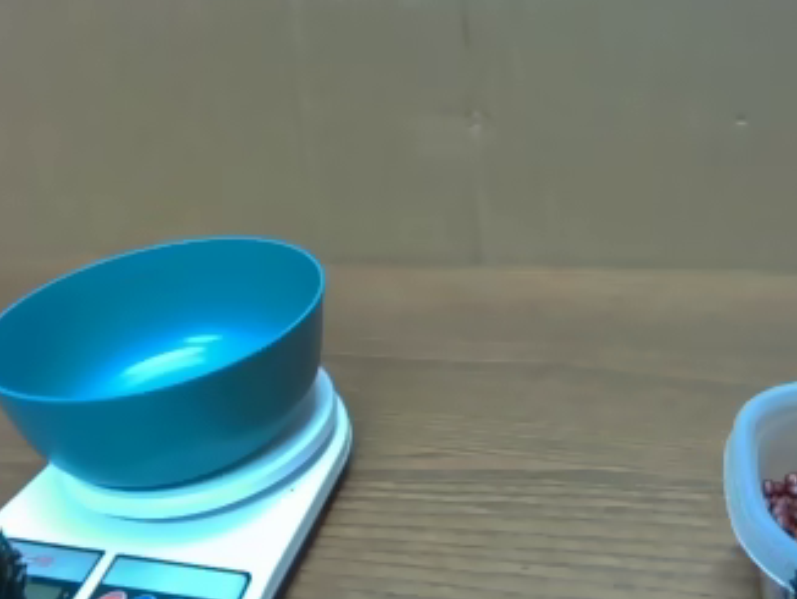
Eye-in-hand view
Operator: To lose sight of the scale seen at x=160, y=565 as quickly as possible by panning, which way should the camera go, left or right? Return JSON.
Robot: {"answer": "right"}
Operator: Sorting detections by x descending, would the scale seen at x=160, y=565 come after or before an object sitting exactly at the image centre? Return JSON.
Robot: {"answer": "after"}
